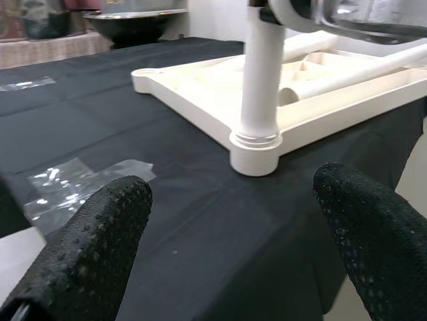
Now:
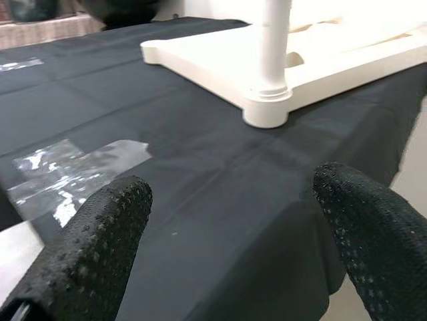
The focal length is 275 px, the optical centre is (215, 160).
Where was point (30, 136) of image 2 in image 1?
[43, 154]
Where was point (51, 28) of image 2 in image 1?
[62, 45]
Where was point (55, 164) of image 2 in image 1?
[66, 182]
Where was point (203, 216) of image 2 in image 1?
[201, 235]
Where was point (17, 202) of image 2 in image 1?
[31, 217]
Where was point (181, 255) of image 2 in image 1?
[180, 271]
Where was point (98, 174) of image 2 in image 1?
hidden
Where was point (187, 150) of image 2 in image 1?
[188, 172]
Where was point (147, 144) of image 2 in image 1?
[152, 165]
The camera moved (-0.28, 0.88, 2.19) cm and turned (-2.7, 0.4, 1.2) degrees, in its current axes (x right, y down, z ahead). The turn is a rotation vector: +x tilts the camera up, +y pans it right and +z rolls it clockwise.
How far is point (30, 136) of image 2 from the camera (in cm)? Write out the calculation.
Match in image 1: (43, 154)
Lens distortion: small
Corrected for the turn = (43, 154) rotated by (2.7, -0.4, -1.2) degrees = (40, 145)
Shift in x = 40 − 30 = 10 px
Pixels from centre = 40 − 215 = -175 px
Depth = (focal length × move right − pixels from centre × move ahead) ÷ shift = (275 × (-0.28) − (-175) × 2.19) ÷ 10 = (-77 − (-383.25)) ÷ 10 = 306.25 ÷ 10 = 30.6 cm
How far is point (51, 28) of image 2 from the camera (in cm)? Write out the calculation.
Match in image 1: (62, 45)
Lens distortion: small
Corrected for the turn = (62, 45) rotated by (2.7, -0.4, -1.2) degrees = (54, 32)
Shift in y = 32 − 28 = 4 px, too small to triangulate
Depth ≈ 113.8 cm
